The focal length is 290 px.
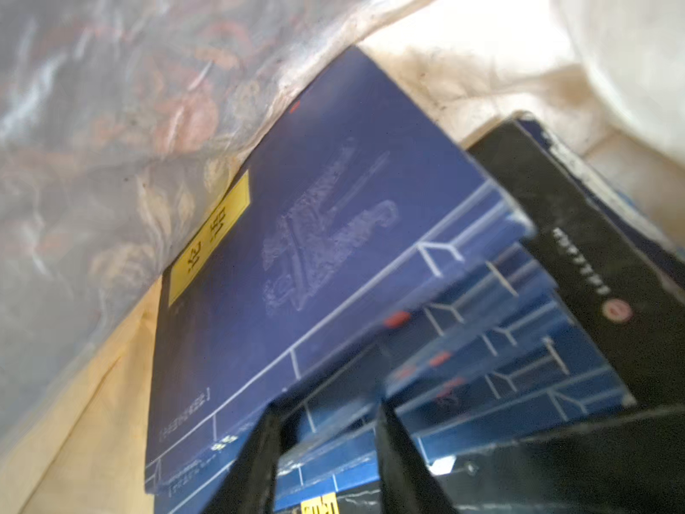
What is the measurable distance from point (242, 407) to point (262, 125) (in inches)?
4.78

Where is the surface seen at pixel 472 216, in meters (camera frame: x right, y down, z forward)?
(0.031, -0.009, 0.072)

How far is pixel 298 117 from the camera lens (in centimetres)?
13.4

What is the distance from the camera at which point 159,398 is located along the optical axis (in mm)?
138

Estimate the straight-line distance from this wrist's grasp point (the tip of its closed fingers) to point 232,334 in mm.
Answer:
52

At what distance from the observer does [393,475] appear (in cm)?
7.3

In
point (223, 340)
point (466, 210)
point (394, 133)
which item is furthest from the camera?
point (223, 340)

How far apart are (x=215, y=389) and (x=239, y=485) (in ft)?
0.196

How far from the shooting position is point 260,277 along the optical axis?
0.118 m

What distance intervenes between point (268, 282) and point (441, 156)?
2.95 inches

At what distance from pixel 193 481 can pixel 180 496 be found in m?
0.011

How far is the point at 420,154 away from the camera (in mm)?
86

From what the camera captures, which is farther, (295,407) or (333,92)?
(333,92)

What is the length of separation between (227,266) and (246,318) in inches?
1.21

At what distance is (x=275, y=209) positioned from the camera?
0.409 ft

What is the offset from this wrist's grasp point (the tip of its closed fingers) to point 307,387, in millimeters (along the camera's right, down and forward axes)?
(-7, -12, -4)

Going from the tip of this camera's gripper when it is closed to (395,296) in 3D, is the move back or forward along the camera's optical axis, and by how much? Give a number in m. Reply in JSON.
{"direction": "back", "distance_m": 0.019}

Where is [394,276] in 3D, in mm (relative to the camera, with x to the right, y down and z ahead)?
(14, 5, 80)

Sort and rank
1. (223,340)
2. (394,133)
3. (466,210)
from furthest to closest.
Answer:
(223,340) > (394,133) > (466,210)

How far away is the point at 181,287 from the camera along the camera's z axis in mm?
156

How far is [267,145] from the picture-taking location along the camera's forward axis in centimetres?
14.5

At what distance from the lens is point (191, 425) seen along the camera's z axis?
0.382 feet

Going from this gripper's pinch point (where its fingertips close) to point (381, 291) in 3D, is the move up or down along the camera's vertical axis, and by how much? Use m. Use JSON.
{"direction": "up", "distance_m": 0.041}

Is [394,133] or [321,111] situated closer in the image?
[394,133]

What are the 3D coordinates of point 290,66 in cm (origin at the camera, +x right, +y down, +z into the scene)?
(-2.4, -7.9, 12.6)

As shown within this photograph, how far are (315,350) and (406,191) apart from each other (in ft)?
0.174

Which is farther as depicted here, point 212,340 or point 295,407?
point 212,340
